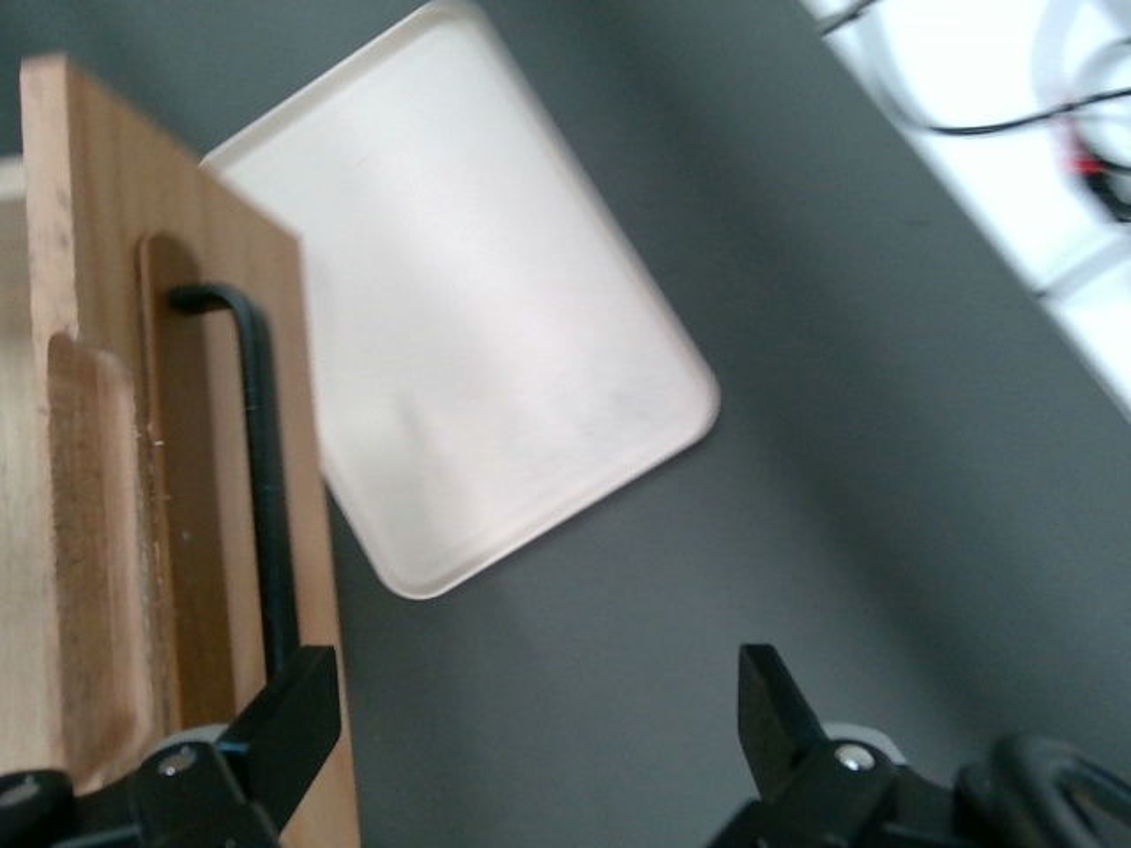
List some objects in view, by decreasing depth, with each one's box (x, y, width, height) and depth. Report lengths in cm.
white plastic tray: [207, 2, 510, 597], 50.7 cm
wooden drawer: [0, 57, 359, 789], 18.0 cm

